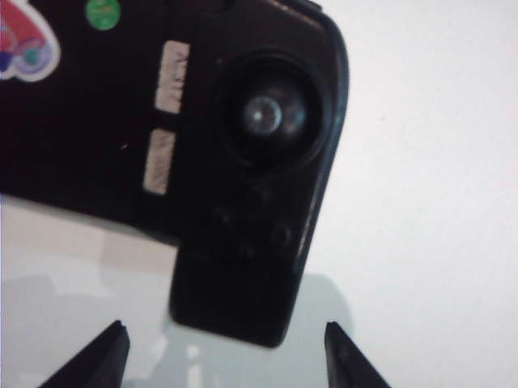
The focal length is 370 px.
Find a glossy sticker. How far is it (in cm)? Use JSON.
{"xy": [103, 12], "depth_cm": 11.1}
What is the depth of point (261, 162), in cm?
10.5
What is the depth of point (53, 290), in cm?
18.4
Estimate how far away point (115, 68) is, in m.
0.114
